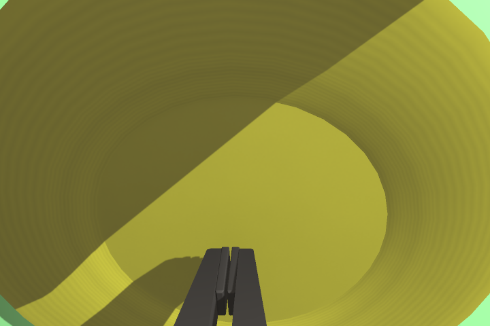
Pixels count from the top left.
In the wrist view, the vertical jog that puts the tool tip in line with the plate seen at <247, 152> is 3.4 cm up.
Measured left/right from the fingertips, point <391, 195> sits 5.1 cm right.
Relative to the gripper, point <70, 183> is on the left.
